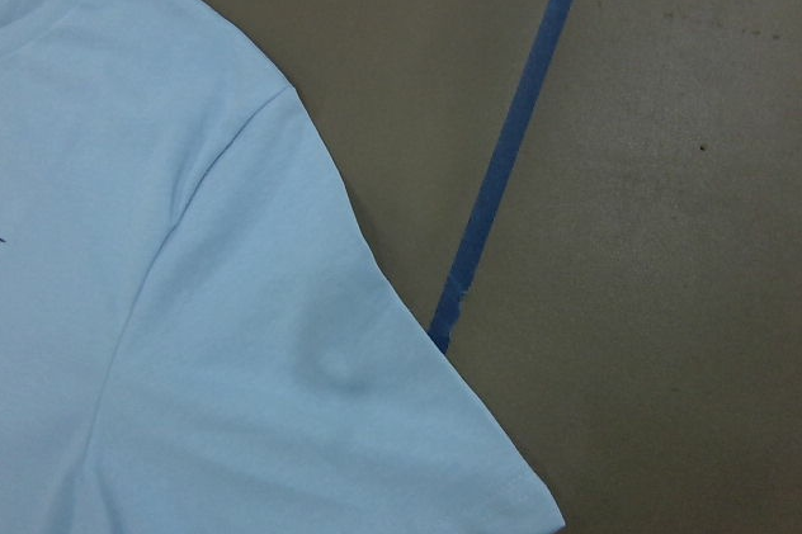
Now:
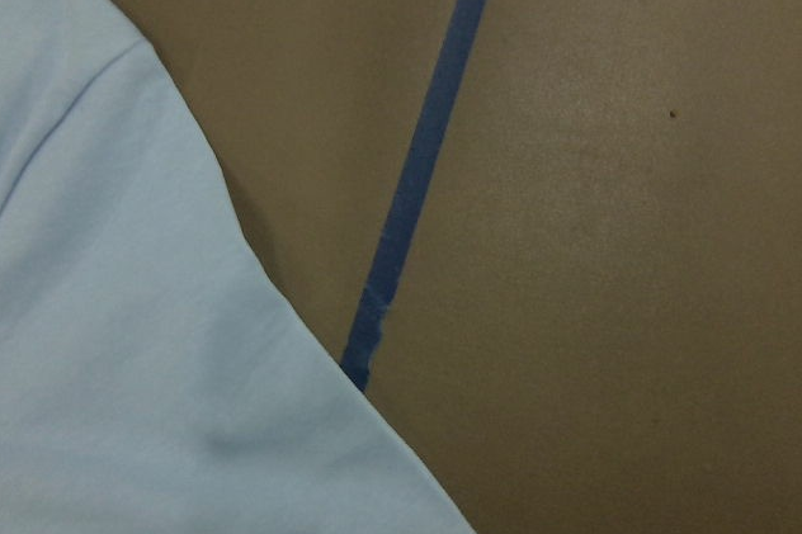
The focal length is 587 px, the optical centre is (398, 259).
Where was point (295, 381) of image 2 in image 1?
[394, 342]
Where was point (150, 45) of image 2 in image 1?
[294, 88]
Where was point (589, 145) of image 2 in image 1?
[631, 171]
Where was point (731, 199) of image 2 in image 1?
[747, 218]
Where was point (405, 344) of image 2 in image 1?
[478, 319]
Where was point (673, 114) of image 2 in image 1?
[702, 148]
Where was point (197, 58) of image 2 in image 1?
[328, 99]
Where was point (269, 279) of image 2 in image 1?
[377, 267]
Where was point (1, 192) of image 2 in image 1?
[186, 196]
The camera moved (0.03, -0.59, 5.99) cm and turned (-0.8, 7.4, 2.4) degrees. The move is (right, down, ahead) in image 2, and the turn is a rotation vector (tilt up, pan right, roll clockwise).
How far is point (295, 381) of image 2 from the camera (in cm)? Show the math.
Same point in image 1: (394, 342)
Lens distortion: small
Without the rotation = (394, 342) rotated by (0.8, -7.4, -2.4) degrees = (321, 336)
Shift in y = 336 - 381 = -45 px
Pixels from centre = 336 - 259 = 77 px
Depth = (focal length · move down - pixels from centre · move ahead) / shift = (587 · (-0.59) - 77 · 5.99) / (-45) = (-346.33 - 461.23) / (-45) = -807.56 / (-45) = 17.9 cm
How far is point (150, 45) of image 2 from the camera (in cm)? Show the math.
Same point in image 1: (294, 88)
Lens distortion: small
Without the rotation = (294, 88) rotated by (0.8, -7.4, -2.4) degrees = (205, 80)
Shift in x = 205 - 150 = 55 px
Pixels from centre = 205 - 398 = -193 px
Depth = (focal length · move right - pixels from centre · move ahead) / shift = (587 · 0.03 - (-193) · 5.99) / 55 = (17.61 - (-1156.07)) / 55 = 1173.68 / 55 = 21.3 cm
